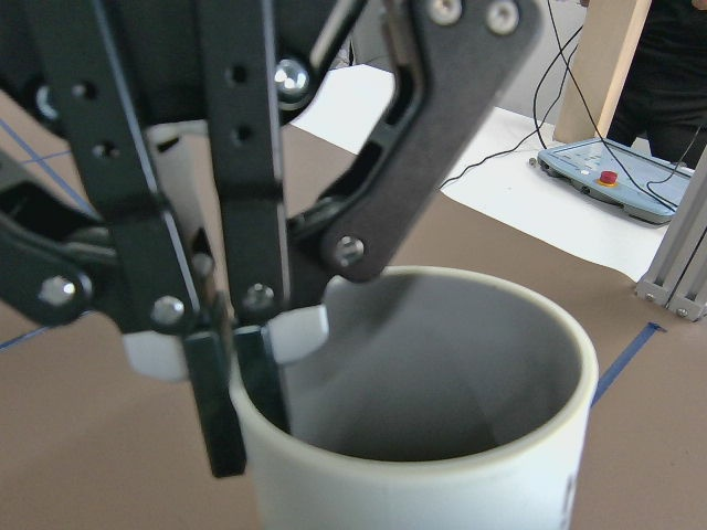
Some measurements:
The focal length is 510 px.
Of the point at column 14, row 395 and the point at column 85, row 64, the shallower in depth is the point at column 85, row 64.
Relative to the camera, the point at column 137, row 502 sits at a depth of 0.35m.
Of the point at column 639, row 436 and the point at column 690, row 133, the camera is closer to the point at column 639, row 436.
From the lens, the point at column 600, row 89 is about 1.10m away.
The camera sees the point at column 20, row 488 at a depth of 0.36m.
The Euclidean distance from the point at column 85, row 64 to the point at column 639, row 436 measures 0.47m.
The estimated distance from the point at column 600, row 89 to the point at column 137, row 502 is 1.15m.
